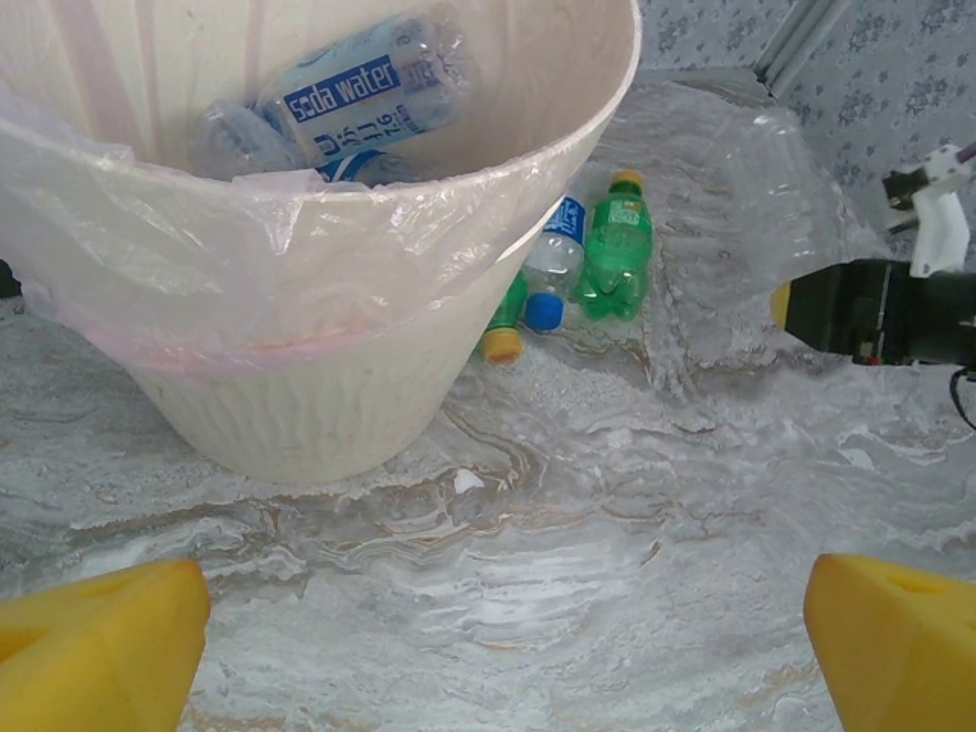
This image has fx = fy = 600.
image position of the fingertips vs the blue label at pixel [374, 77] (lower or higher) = lower
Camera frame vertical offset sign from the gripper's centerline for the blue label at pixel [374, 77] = up
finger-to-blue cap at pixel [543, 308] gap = 16.0 in
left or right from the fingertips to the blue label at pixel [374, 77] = left
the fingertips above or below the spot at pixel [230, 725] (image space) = above
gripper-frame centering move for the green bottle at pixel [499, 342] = 0.1 in left, then 4.2 in down
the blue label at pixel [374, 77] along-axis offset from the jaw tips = 10.9 in
